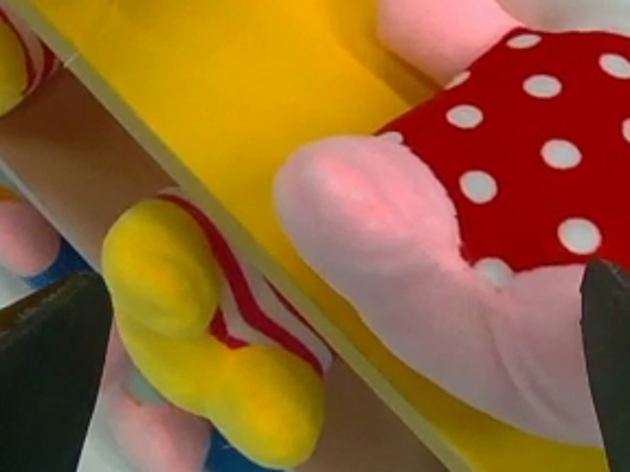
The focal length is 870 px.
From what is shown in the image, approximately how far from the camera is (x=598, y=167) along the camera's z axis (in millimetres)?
185

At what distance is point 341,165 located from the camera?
0.563 feet

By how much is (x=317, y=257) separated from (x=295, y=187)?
0.049 feet

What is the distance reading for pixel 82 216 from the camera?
34.4 centimetres

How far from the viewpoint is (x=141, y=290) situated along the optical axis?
26.7 cm

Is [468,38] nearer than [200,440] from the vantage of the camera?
Yes

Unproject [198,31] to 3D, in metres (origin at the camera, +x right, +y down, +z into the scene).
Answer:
(-0.031, -0.056, 0.235)

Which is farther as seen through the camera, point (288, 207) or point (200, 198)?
point (200, 198)

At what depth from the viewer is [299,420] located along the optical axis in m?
0.29

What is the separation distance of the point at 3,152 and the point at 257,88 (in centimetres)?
15.0

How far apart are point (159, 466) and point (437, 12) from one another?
26.0 centimetres

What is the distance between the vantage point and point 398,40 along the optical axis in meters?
0.24

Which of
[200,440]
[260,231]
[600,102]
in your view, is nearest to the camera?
[600,102]

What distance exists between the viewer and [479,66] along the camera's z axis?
210mm

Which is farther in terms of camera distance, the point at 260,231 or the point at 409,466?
the point at 409,466

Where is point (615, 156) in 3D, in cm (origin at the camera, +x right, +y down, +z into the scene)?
(6.7, -1.7, 18.7)

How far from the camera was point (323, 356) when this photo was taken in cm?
30.8

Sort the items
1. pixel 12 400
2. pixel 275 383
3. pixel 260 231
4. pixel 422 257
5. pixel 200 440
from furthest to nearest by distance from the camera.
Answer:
1. pixel 200 440
2. pixel 275 383
3. pixel 260 231
4. pixel 422 257
5. pixel 12 400

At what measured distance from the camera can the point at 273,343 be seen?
0.968 feet

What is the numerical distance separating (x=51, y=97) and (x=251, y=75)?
5.75 inches

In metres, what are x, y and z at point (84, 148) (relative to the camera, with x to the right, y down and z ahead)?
(-0.091, -0.035, 0.350)

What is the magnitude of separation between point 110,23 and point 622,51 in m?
0.13
